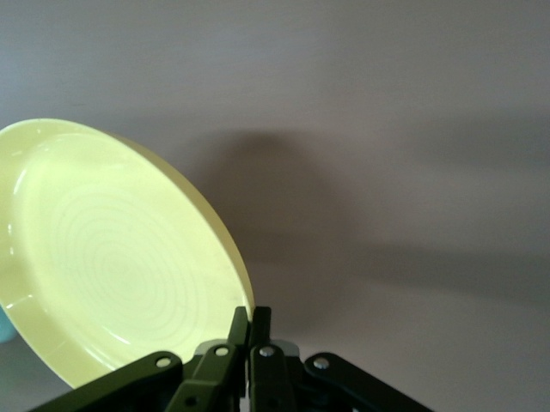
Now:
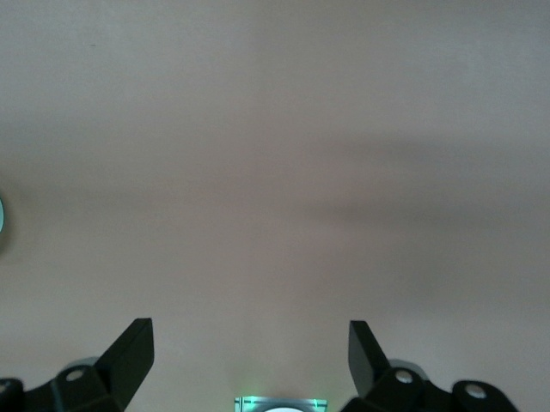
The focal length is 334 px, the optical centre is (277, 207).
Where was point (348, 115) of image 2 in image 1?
[532, 218]
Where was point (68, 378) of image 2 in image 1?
on the gripper
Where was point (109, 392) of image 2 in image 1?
on the gripper
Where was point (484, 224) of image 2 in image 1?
out of view
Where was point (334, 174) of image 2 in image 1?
[486, 331]
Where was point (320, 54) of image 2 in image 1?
[469, 87]
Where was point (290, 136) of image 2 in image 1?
[391, 251]
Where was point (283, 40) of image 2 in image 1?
[379, 64]
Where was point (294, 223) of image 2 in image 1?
hidden
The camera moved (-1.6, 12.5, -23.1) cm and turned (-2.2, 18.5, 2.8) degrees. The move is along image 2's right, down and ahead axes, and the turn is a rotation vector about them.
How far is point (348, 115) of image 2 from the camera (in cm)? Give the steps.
In image 1: (532, 218)
Lens distortion: small
With the camera's turn undone = (532, 218) rotated by (2.2, -18.5, -2.8) degrees = (391, 196)
Parallax in y = 196 - 115 = 81 px
Pixels from centre = 196 - 207 = -11 px
Depth = (focal length * move down - pixels from centre * move ahead) / parallax = (334 * 12.5 - (-11) * (-23.1)) / 81 = (4175 - 254.1) / 81 = 3920.9 / 81 = 48.4 cm
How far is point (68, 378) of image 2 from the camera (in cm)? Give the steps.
In image 1: it moves with the camera, so can't triangulate
Depth: about 10.3 cm
